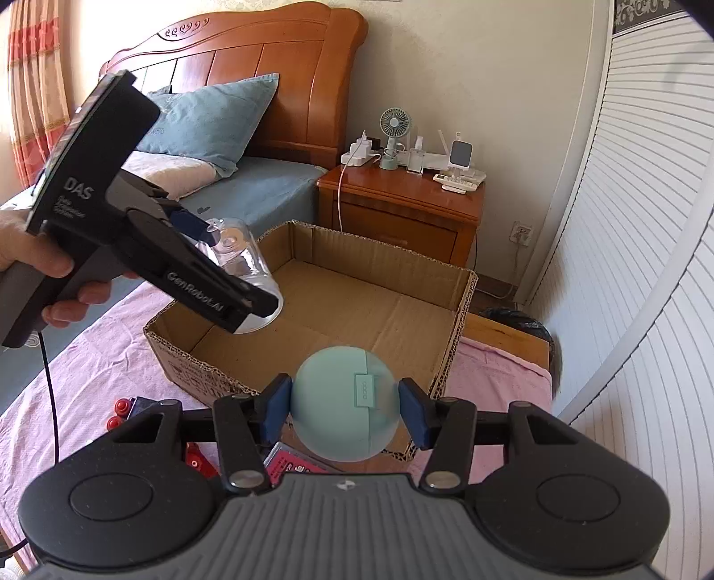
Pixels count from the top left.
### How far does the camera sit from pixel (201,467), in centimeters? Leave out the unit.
20.8

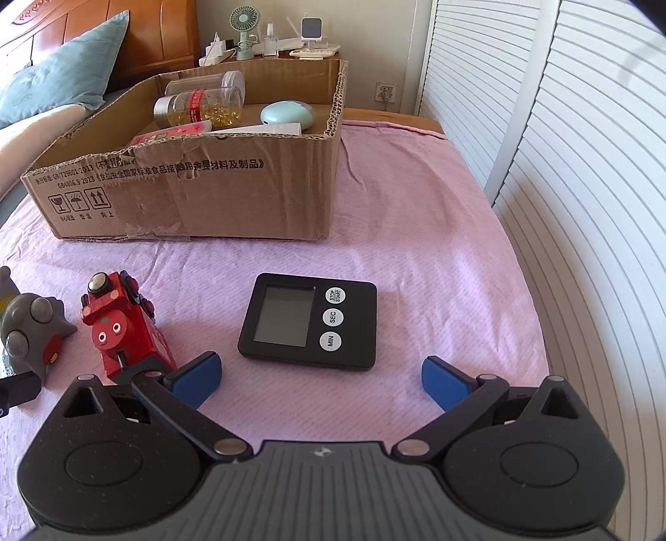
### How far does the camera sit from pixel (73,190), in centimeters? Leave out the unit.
16.3

